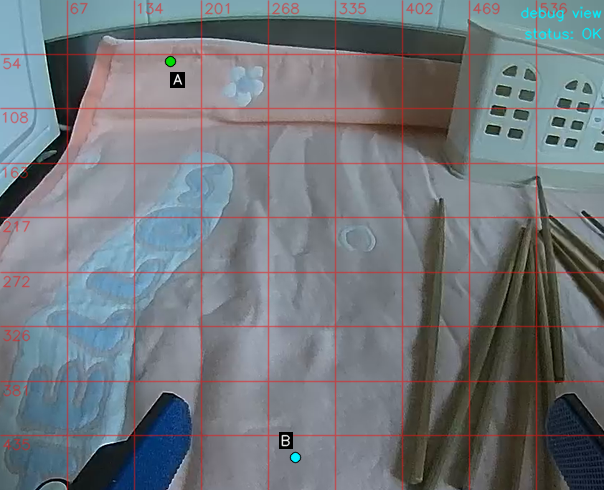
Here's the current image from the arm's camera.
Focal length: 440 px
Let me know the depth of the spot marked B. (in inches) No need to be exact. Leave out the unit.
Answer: 7
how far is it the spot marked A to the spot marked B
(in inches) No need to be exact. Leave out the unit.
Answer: 16
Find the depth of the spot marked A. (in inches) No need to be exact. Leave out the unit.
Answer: 17
